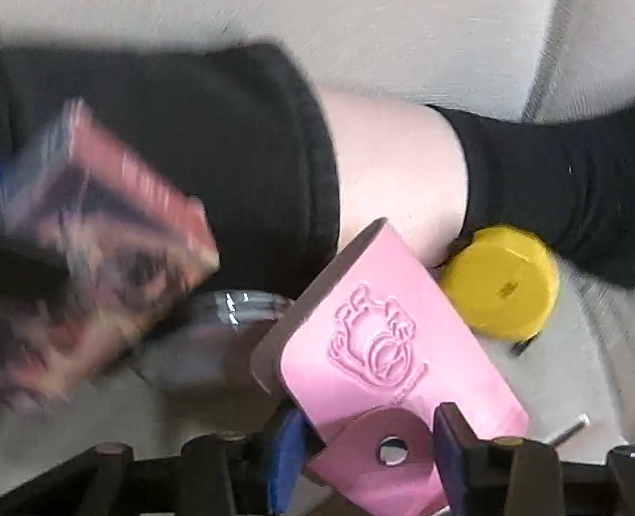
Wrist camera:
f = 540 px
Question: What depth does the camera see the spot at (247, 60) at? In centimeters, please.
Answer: About 23.7cm

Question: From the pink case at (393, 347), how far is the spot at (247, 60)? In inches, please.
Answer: About 6.1in

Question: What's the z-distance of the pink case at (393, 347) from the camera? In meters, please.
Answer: About 0.142m

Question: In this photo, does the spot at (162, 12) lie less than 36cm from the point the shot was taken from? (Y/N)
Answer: Y

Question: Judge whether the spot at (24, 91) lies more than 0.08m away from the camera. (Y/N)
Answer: Y

